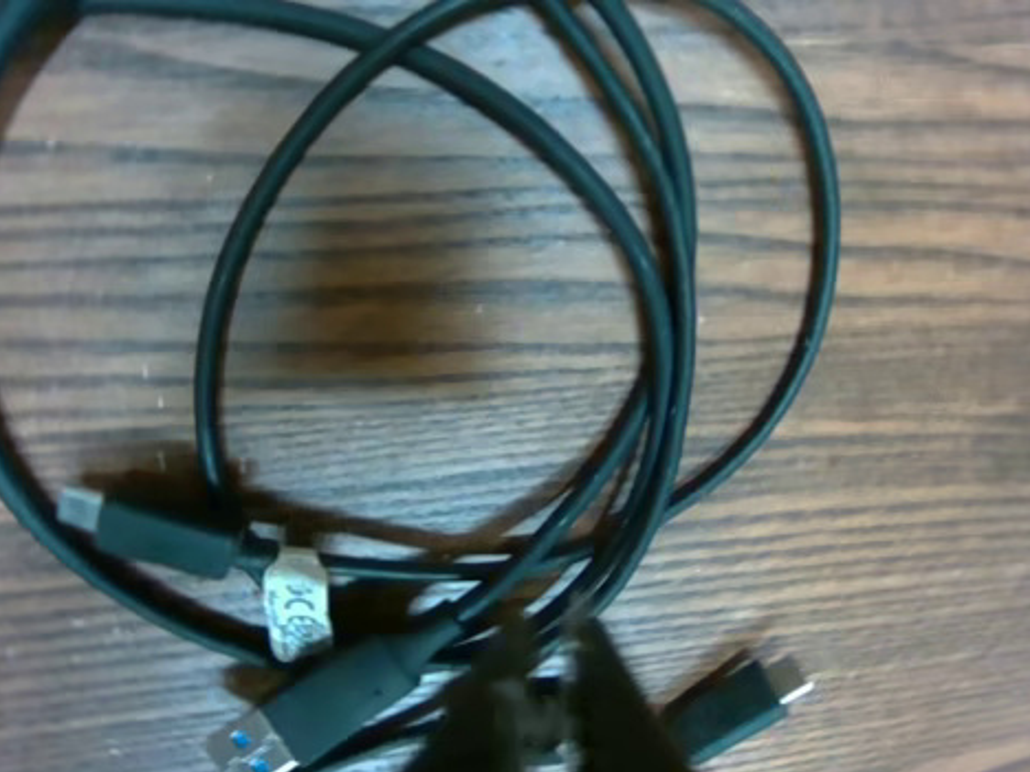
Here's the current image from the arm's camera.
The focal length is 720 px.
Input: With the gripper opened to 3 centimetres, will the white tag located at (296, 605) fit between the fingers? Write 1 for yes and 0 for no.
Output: 1
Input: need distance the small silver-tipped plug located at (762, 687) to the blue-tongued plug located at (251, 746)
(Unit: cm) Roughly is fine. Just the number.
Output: 10
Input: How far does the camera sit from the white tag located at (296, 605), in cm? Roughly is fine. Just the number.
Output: 13
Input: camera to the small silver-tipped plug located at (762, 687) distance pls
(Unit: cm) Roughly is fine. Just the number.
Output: 15
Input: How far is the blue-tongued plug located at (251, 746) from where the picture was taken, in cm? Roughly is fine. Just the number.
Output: 13
